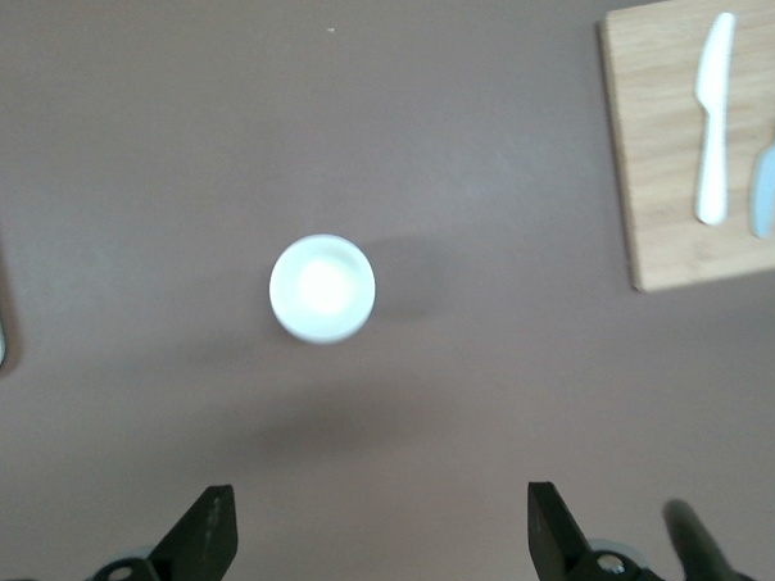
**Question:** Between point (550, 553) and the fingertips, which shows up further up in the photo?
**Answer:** the fingertips

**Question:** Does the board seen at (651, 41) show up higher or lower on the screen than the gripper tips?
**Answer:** higher

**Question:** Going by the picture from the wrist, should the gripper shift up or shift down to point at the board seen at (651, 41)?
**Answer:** up

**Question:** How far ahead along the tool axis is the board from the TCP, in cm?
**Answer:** 27.7

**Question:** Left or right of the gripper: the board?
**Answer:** right

